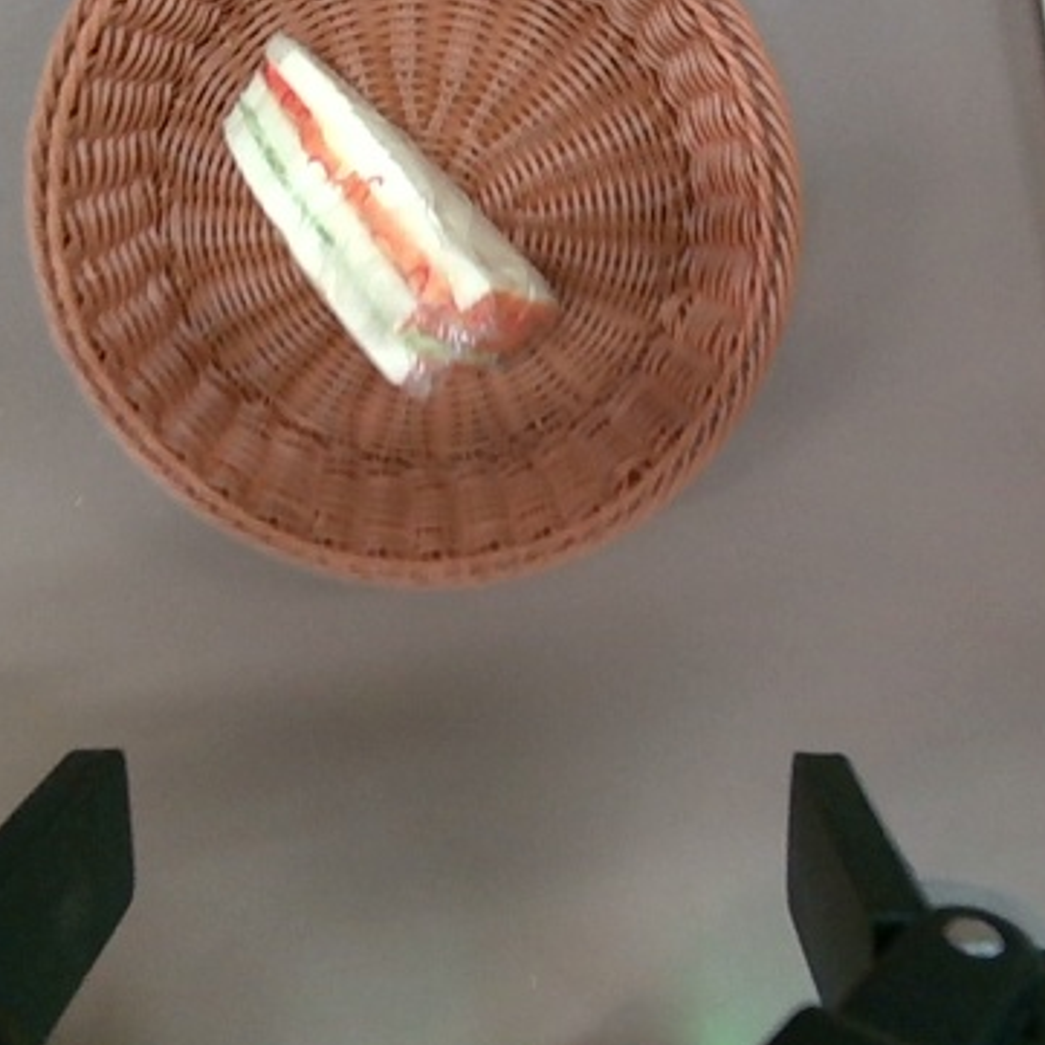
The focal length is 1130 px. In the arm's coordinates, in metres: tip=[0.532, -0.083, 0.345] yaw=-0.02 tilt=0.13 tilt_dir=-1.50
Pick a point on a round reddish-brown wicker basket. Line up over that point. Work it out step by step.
Round reddish-brown wicker basket: pixel (603, 424)
Spot straight below the gripper: (506, 339)
Error right in the picture ≈ 0.040 m
Error up in the picture ≈ -0.051 m
Picture right, in the arm's axes = (cos(yaw), sin(yaw)) = (cos(-0.02), sin(-0.02)) = (1.000, -0.020)
Picture up, in the arm's axes = (-sin(yaw), cos(yaw)) = (0.020, 1.000)
Move = error right × picture right + error up × picture up = 0.040 × (1.000, -0.020) + (-0.051) × (0.020, 1.000) = (0.039, -0.052) m
Target = tip + move = (0.532, -0.083) + (0.039, -0.052) = (0.571, -0.135) m
Length of the move = √(0.039² + (-0.052)²) = 0.065 m
Lined up before the move (within 0.02 m)? 0.065 ≥ 0.02, so no
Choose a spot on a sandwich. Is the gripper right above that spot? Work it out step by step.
Sandwich: pixel (380, 221)
Spot straight below the gripper: (506, 339)
Error right in the picture ≈ -0.040 m
Error up in the picture ≈ 0.049 m
Picture right, in the arm's axes = (cos(yaw), sin(yaw)) = (cos(-0.02), sin(-0.02)) = (1.000, -0.020)
Picture up, in the arm's axes = (-sin(yaw), cos(yaw)) = (0.020, 1.000)
Move = error right × picture right + error up × picture up = -0.040 × (1.000, -0.020) + 0.049 × (0.020, 1.000) = (-0.039, 0.050) m
Target = tip + move = (0.532, -0.083) + (-0.039, 0.050) = (0.493, -0.033) m
Length of the move = √((-0.039)² + 0.050²) = 0.063 m
Lined up (within 0.02 m)? 0.063 ≥ 0.02, so no
